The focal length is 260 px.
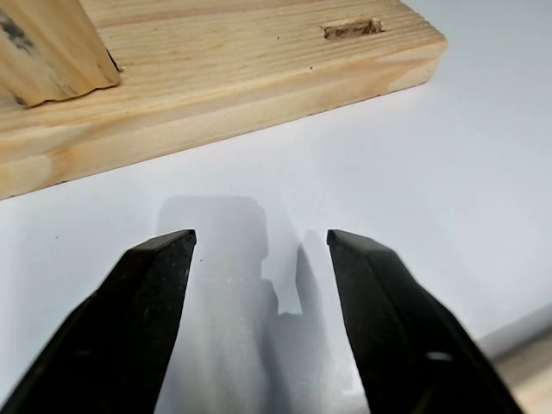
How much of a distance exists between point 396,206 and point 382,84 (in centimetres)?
8.8

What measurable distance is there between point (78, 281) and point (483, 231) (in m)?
0.197

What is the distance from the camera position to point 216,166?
147 mm

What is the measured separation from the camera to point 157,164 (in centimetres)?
14.7

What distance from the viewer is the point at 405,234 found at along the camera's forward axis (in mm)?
132

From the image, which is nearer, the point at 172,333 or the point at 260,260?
the point at 172,333

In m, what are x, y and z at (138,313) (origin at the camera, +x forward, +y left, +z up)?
(0.064, 0.032, -0.022)

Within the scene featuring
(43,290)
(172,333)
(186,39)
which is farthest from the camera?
(186,39)

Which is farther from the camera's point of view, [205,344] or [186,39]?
[186,39]

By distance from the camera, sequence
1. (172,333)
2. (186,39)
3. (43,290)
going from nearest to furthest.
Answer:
1. (172,333)
2. (43,290)
3. (186,39)

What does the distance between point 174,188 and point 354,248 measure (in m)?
0.101

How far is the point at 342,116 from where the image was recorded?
0.556 ft

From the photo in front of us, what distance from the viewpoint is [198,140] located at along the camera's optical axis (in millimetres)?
150

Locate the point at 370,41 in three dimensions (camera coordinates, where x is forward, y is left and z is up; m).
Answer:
(0.159, -0.061, 0.110)

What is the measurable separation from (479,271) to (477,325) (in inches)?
1.03

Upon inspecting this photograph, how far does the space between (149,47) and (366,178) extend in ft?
0.458

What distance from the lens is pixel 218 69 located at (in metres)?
0.139

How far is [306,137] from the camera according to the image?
16.1 cm

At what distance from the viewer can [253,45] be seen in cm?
15.0

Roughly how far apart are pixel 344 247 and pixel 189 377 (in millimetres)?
78

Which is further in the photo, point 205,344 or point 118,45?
point 118,45

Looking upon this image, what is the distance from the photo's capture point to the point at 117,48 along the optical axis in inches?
5.55

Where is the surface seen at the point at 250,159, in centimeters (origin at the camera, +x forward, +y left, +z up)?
(15.1, 1.1, 3.6)
